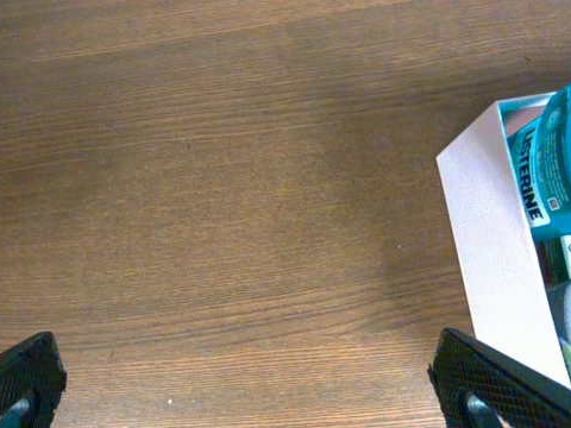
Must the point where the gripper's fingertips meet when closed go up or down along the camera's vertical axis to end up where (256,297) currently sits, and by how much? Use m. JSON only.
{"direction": "down", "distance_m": 0.032}

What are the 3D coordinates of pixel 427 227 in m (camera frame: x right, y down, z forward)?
(0.110, 0.011, 0.312)

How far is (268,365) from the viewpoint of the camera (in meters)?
0.29

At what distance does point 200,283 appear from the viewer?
0.31m

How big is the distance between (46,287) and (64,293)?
17mm

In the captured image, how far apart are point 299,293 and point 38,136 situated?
27.7 centimetres

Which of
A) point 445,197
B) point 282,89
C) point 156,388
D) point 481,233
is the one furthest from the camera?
point 282,89

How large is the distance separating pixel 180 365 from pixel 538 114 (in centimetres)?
29.4

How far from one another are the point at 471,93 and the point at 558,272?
0.508 ft

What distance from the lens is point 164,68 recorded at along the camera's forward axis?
34.9 centimetres

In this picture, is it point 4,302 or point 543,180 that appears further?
point 4,302

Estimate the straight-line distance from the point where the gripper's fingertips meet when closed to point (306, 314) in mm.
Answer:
211

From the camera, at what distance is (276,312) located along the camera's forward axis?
301 millimetres

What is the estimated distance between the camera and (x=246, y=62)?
1.141 ft

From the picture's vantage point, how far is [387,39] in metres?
0.35

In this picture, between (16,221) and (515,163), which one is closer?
(515,163)

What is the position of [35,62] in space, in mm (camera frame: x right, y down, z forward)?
(-245, -149, 355)

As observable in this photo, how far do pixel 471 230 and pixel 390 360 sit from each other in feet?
0.36

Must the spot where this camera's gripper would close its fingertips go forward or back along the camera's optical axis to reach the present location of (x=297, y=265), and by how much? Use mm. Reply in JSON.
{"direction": "forward", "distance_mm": 213}

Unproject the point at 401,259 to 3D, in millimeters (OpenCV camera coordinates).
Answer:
(89, 35, 307)

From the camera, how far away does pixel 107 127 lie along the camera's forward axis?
33.8 cm

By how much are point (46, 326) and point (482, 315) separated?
0.34 metres

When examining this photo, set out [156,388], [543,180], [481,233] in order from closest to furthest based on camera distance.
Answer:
[543,180] → [481,233] → [156,388]

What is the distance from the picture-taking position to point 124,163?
33.0 centimetres

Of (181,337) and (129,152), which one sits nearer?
(181,337)

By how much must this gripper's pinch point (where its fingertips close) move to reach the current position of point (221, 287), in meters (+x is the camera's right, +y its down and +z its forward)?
(-0.042, 0.025, 0.211)

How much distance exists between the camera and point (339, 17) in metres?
0.35
